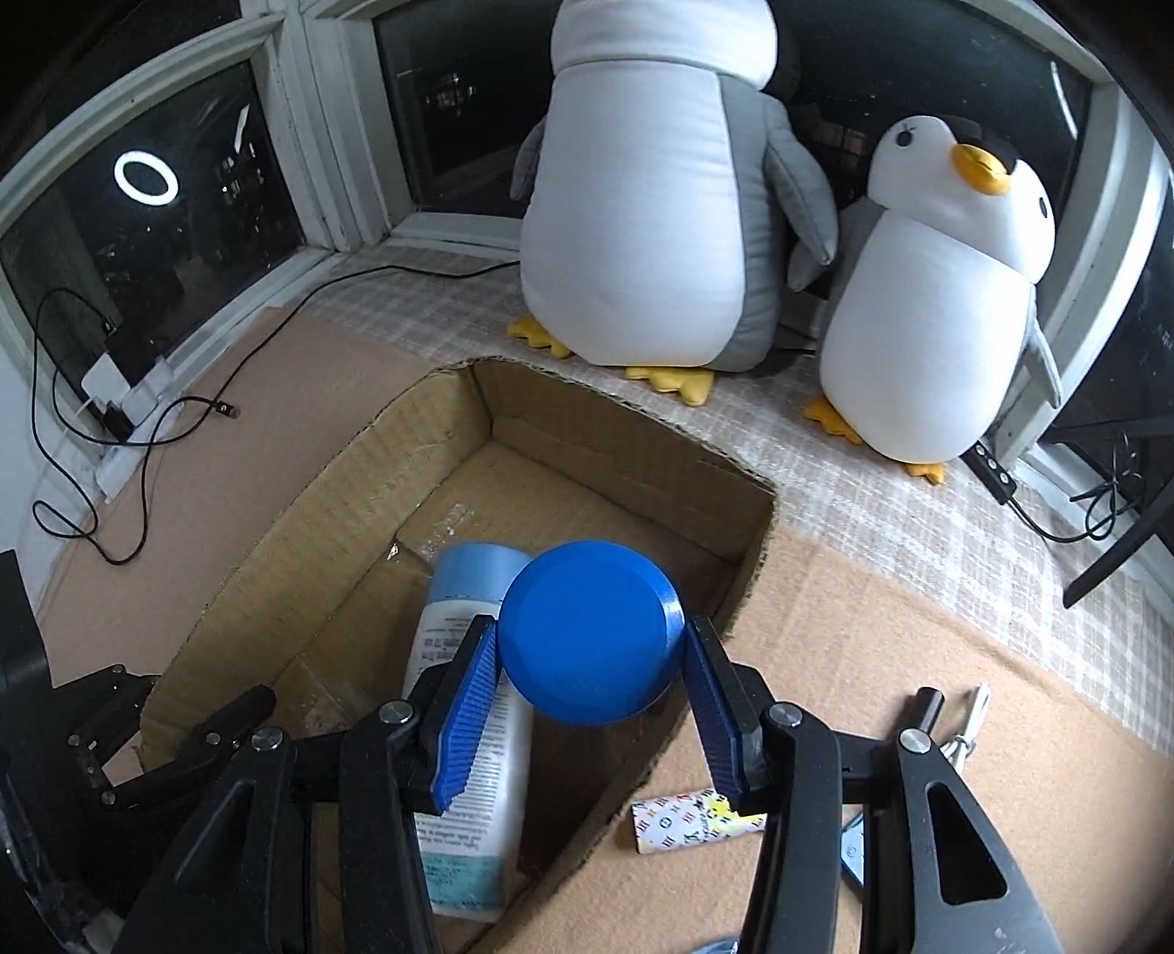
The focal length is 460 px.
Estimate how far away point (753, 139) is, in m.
0.157
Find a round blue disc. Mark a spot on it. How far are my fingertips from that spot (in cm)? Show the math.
Where the fingertips would meet: at (592, 637), depth ≈ 12.9 cm
Round blue disc: at (593, 621), depth ≈ 10.9 cm
Ahead = object depth - fingertip depth = 10.9 - 12.9 = -2.0 cm
Right of the fingertips ≈ 0.0 cm
Down from the fingertips ≈ -1.0 cm
Distance = √(ahead² + right² + down²) = √((-2.0)² + 0.0² + (-1.0)²) = 2.2 cm
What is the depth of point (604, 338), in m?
0.256
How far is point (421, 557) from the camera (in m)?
0.213
